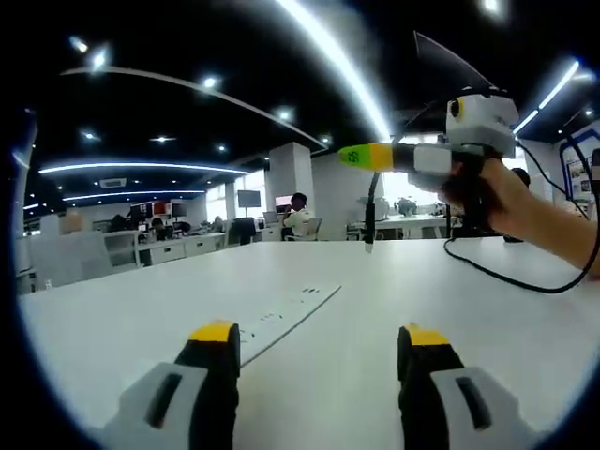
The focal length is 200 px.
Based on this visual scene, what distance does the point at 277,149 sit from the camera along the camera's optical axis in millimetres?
4119

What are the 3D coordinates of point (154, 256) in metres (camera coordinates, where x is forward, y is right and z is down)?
(1.429, -1.532, 0.243)

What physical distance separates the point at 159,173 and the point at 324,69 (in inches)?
188.16

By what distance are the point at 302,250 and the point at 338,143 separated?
4.57m

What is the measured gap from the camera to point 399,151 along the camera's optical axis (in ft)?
0.49

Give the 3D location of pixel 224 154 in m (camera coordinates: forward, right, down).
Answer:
(4.360, -2.254, -1.937)

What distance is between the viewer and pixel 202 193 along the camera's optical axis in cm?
557.4

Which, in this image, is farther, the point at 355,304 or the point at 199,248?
the point at 199,248

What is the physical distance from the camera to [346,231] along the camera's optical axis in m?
5.00

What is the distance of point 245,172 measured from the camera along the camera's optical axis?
556.6 centimetres

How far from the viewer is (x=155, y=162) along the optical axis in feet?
10.71

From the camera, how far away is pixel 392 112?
295.7cm

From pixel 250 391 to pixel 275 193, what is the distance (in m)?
4.33

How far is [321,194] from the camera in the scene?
5.37 meters

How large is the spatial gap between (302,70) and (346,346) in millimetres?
2897

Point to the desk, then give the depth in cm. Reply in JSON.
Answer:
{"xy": [376, 291], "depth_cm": 25.9}

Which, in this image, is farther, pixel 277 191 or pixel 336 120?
pixel 277 191

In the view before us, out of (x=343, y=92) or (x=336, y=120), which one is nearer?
(x=343, y=92)
